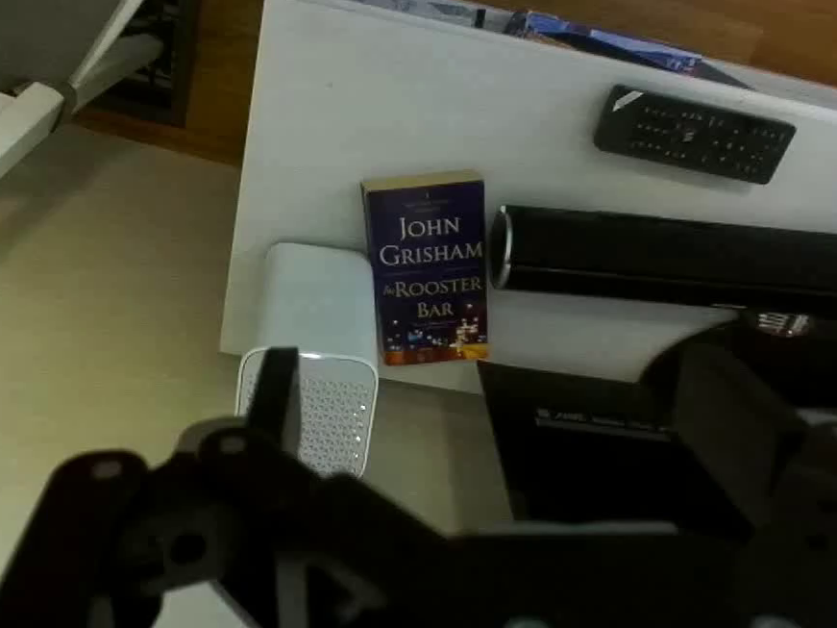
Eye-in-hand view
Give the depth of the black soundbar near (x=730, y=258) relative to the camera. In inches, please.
24.3 in
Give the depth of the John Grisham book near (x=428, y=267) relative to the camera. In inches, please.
26.3 in
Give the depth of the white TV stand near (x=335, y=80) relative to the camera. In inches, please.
23.6 in
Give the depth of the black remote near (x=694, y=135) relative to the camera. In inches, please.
23.6 in
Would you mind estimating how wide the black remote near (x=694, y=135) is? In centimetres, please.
5.6 cm
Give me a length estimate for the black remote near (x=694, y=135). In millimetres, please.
167 mm
